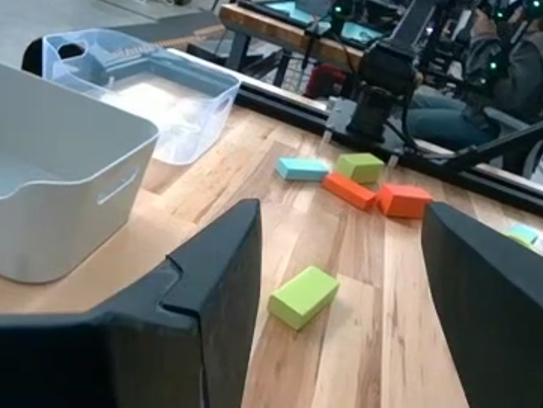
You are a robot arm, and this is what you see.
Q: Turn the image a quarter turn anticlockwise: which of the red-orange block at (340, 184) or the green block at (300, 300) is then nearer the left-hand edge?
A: the red-orange block
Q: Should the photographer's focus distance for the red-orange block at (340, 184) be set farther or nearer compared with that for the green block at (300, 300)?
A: farther
